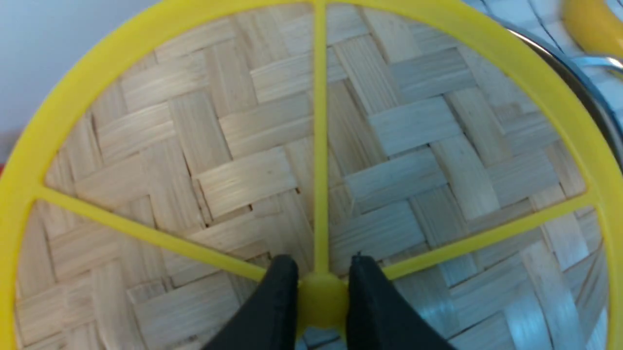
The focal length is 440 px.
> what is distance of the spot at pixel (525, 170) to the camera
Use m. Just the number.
0.126
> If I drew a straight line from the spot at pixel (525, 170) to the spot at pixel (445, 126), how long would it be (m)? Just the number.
0.026
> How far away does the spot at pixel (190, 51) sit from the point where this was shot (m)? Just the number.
0.129
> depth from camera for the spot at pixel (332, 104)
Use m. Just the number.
0.123
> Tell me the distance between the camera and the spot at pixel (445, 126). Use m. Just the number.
0.125
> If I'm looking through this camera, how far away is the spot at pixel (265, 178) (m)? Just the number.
0.117
